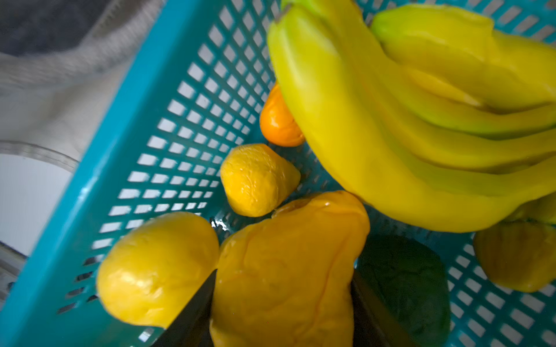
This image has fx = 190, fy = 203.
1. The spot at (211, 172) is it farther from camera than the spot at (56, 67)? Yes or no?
Yes.
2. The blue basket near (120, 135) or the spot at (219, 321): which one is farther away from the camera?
blue basket near (120, 135)
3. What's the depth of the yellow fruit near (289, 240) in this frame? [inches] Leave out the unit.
2.9
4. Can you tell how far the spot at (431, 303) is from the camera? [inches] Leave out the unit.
4.4
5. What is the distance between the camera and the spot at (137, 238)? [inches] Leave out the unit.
4.1
